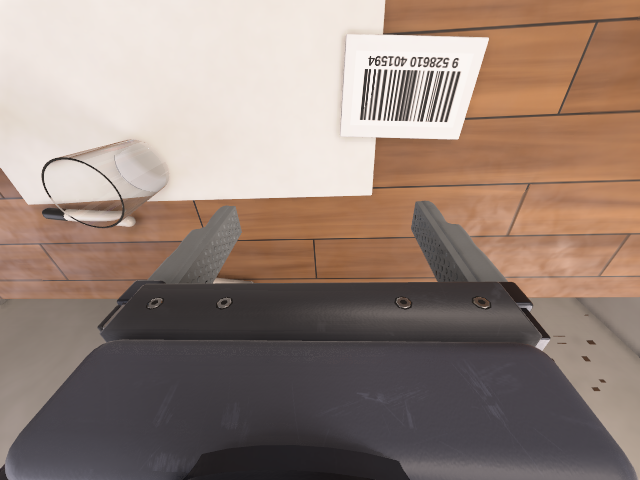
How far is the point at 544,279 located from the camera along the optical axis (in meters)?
0.413

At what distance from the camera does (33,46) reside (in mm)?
267

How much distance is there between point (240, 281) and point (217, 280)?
0.125 feet

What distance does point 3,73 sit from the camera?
282 millimetres

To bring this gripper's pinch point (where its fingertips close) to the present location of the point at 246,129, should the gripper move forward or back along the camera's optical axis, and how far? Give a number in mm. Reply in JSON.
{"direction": "forward", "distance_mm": 140}

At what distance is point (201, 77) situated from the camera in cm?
27.6

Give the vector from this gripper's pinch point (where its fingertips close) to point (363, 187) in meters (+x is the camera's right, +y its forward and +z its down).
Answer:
(0.055, 0.174, -0.055)

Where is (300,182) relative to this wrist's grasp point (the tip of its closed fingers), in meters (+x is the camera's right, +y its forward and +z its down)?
(-0.028, 0.174, -0.061)

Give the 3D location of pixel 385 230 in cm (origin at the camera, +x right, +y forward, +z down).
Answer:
(9.6, 37.5, -1.4)

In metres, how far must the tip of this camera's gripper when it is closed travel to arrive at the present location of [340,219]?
0.207

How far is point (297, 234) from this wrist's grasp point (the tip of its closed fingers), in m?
0.225

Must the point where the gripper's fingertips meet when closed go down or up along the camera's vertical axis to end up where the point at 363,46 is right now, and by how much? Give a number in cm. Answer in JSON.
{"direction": "up", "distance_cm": 17.8}

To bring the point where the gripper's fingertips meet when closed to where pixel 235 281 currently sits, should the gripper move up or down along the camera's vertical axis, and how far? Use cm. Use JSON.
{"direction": "down", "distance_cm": 8.5}

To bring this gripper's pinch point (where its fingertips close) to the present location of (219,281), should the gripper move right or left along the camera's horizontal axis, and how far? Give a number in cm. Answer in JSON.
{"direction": "left", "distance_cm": 17.2}

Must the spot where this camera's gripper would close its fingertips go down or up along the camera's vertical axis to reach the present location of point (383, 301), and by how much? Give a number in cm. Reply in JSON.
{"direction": "down", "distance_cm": 3.2}

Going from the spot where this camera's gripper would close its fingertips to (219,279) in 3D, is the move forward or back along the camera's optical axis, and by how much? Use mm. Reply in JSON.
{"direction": "forward", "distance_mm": 268}

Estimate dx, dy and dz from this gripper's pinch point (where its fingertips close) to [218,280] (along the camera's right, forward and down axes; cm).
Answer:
(-17.4, 26.7, 8.3)

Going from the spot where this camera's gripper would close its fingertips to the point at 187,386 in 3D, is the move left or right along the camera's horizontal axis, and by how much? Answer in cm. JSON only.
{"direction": "left", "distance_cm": 3.0}
